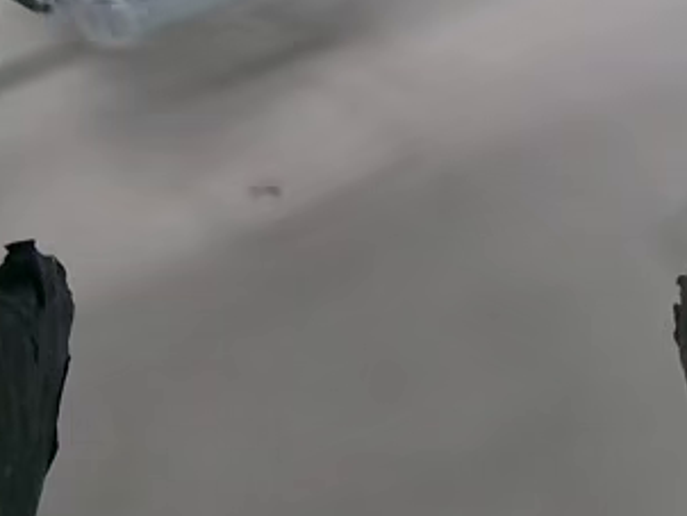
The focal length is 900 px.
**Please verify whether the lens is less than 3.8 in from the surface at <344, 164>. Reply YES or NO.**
NO.

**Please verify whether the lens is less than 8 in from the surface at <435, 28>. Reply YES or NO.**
NO.

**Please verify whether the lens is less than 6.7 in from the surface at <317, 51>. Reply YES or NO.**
NO.

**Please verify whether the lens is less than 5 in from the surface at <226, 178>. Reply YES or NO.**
NO.

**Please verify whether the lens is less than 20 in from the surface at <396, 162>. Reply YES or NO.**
YES.

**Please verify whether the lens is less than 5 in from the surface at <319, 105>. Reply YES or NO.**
NO.

